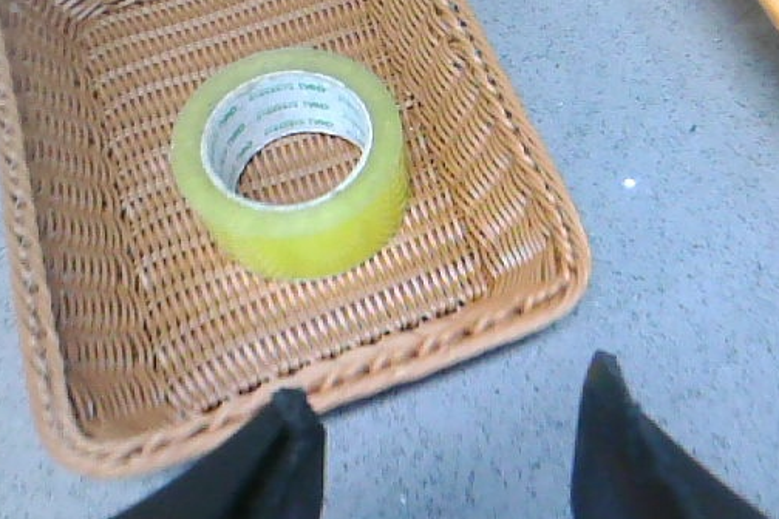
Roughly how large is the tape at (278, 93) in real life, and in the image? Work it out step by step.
True span ≈ 11.6 cm
Opposite edges: (267, 51), (313, 277)
Span in pixels = √((313 − 267)² + (277 − 51)²) = 231 px
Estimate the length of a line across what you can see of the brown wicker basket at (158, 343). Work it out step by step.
True span ≈ 24.7 cm
Opposite edges: (5, 213), (539, 139)
Span in pixels = √((539 − 5)² + (213 − 139)²) = 539 px
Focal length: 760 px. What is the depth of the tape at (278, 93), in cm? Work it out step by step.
Depth = focal length × true span / span in pixels = 760 × 11.6 / 231 = 38.2 cm
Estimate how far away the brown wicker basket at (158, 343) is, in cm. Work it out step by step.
Depth = focal length × true span / span in pixels = 760 × 24.7 / 539 = 34.8 cm
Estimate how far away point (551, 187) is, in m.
0.35
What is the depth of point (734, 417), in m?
0.36
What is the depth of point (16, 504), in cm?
35.4
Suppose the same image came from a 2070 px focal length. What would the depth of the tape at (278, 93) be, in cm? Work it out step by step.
Depth = focal length × true span / span in pixels = 2070 × 11.6 / 231 = 103.9 cm
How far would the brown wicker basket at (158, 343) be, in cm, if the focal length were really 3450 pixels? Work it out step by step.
Depth = focal length × true span / span in pixels = 3450 × 24.7 / 539 = 158.1 cm
